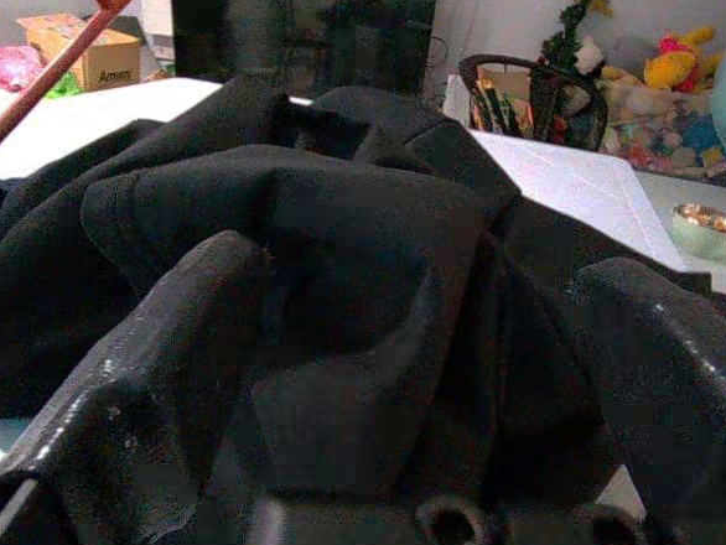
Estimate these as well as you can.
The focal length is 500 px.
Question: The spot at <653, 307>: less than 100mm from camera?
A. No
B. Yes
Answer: B

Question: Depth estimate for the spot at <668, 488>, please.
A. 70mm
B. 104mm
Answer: A

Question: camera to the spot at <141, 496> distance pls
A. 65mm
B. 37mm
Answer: A

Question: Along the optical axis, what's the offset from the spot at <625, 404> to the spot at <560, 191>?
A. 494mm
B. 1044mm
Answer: A

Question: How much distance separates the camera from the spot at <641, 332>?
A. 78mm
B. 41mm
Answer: A

